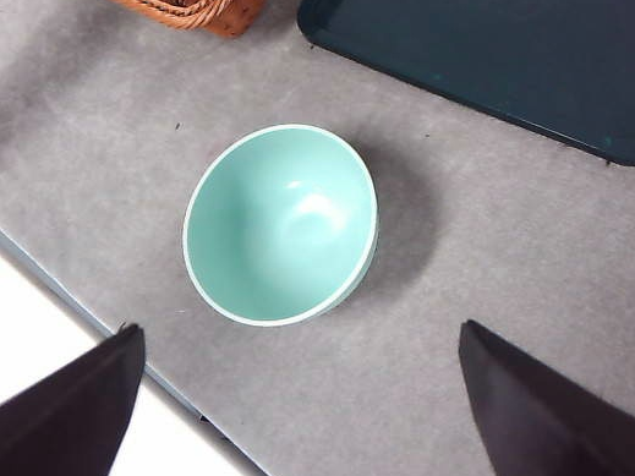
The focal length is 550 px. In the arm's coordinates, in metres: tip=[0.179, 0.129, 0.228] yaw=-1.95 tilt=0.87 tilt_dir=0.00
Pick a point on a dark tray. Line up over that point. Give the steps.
Dark tray: at (538, 20)
Going straight down, the gripper lands at: (455, 409)
Offset right in the image ≈ 0.076 m
Offset up in the image ≈ 0.230 m
Image right, in the arm's axes = (cos(yaw), sin(yaw)) = (cos(-1.95), sin(-1.95)) = (-0.370, -0.929)
Image up, in the arm's axes = (-sin(yaw), cos(yaw)) = (0.929, -0.370)
Move = offset right × image right + offset up × image up = 0.076 × (-0.370, -0.929) + 0.230 × (0.929, -0.370) = (0.186, -0.156) m
Target = tip + move = (0.179, 0.129) + (0.186, -0.156) = (0.365, -0.027) m
Distance to move = √(0.186² + (-0.156)²) = 0.243 m
Lined up before moving (within 0.02 m)? 0.243 ≥ 0.02, so no
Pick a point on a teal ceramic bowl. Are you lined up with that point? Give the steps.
Teal ceramic bowl: at (280, 224)
Going straight down, the gripper lands at: (455, 409)
Offset right in the image ≈ -0.102 m
Offset up in the image ≈ 0.119 m
Image right, in the arm's axes = (cos(yaw), sin(yaw)) = (cos(-1.95), sin(-1.95)) = (-0.370, -0.929)
Image up, in the arm's axes = (-sin(yaw), cos(yaw)) = (0.929, -0.370)
Move = offset right × image right + offset up × image up = -0.102 × (-0.370, -0.929) + 0.119 × (0.929, -0.370) = (0.148, 0.051) m
Target = tip + move = (0.179, 0.129) + (0.148, 0.051) = (0.327, 0.180) m
Distance to move = √(0.148² + 0.051²) = 0.157 m
Lined up (within 0.02 m)? 0.157 ≥ 0.02, so no
